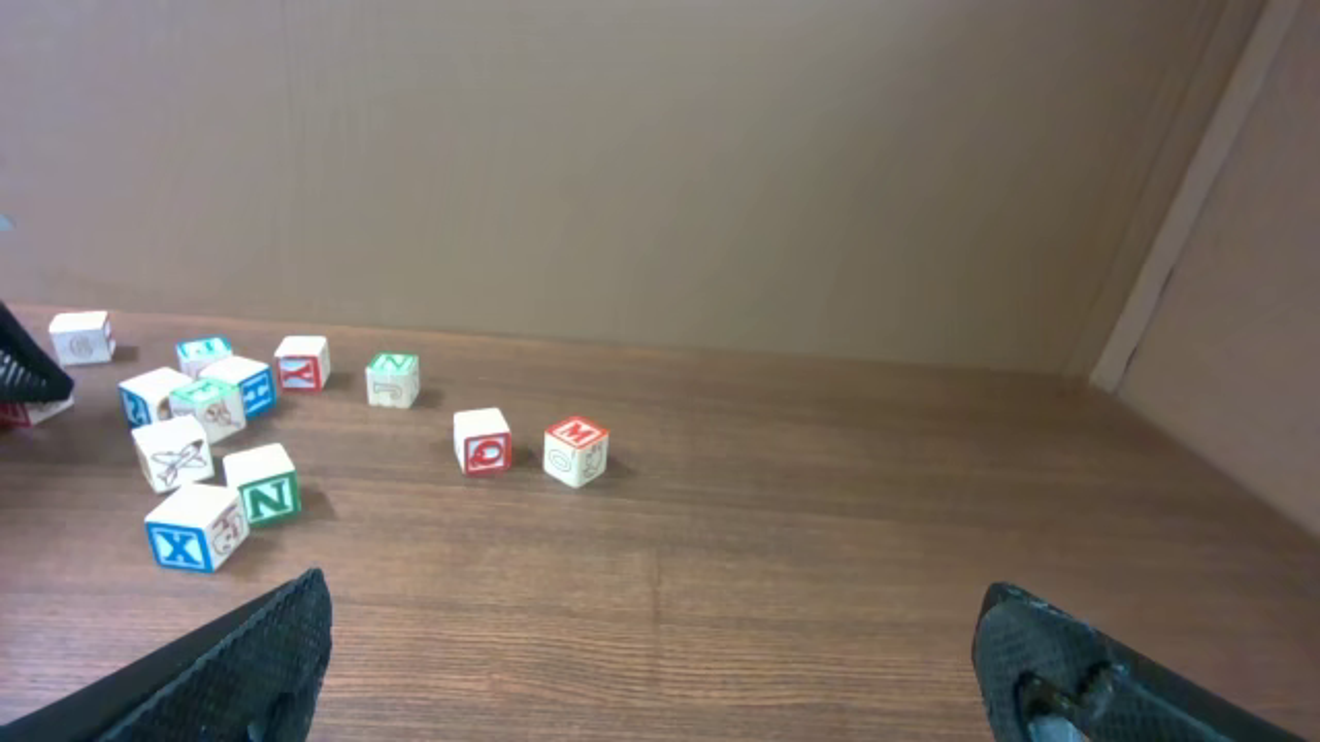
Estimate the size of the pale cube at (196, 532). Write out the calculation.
Real span ~ 4.2 cm
Opposite edges: (196, 485), (196, 569)
Span in the image = 569 - 485 = 84 px
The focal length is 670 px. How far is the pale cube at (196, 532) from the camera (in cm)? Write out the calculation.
Distance from the camera = focal length * real span / span in the image = 670 * 4.2 / 84 = 33.5 cm
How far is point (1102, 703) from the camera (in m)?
0.069
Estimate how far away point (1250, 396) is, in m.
0.542
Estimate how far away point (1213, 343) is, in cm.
57.6
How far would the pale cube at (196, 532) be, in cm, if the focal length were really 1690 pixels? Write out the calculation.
Distance from the camera = focal length * real span / span in the image = 1690 * 4.2 / 84 = 84.5 cm
